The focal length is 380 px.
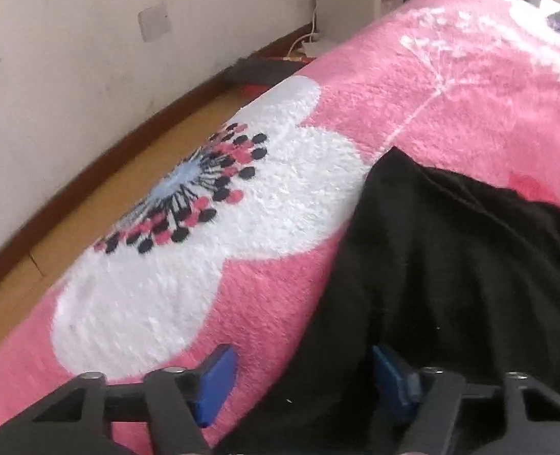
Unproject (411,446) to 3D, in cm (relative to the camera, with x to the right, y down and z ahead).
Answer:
(2.3, 3.8, 5.6)

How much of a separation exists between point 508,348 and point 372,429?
0.067 m

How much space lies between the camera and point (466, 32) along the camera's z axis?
32.0 cm

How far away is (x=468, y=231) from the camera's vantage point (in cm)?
17.2

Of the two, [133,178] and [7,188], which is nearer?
[7,188]

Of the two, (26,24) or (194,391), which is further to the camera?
(26,24)

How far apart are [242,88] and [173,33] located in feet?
0.972

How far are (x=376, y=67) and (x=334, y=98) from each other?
6.1cm

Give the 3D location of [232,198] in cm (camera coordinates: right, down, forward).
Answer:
(-2.7, -1.6, 21.1)

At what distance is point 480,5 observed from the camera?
360 mm

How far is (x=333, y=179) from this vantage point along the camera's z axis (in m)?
0.210

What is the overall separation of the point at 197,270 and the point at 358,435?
4.20 inches

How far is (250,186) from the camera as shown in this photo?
0.705 ft

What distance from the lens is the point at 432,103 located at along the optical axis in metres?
0.250

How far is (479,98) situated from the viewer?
0.253 m

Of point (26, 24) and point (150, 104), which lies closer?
point (26, 24)

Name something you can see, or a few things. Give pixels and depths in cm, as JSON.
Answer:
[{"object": "crumpled black cloth garment", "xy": [485, 269], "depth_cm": 15.8}, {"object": "wooden floor", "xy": [67, 244], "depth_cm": 84.2}, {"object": "white wall", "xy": [25, 39], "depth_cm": 59.3}]

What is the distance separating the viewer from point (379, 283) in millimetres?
159
